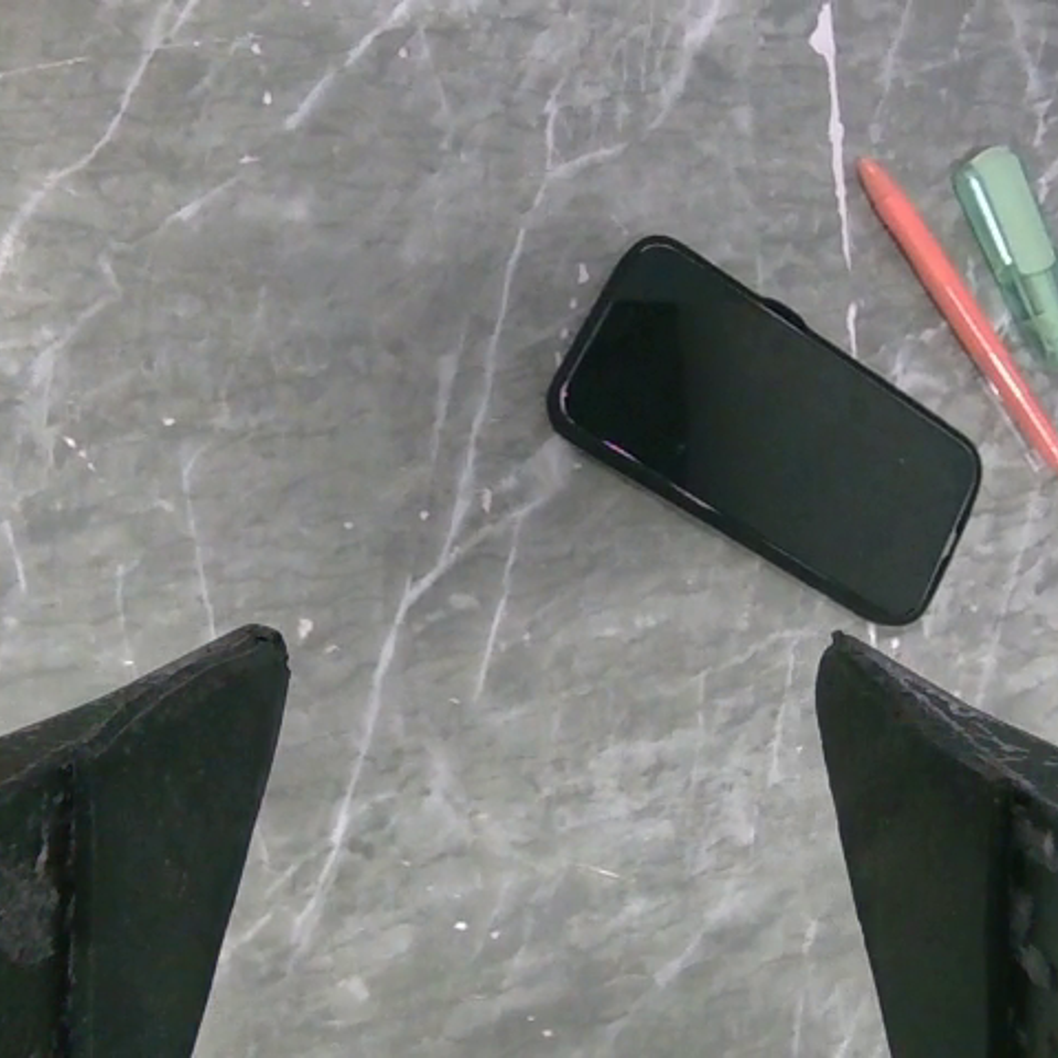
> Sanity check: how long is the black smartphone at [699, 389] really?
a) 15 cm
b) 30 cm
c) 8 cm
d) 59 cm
a
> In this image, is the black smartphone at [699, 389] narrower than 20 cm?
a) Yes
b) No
a
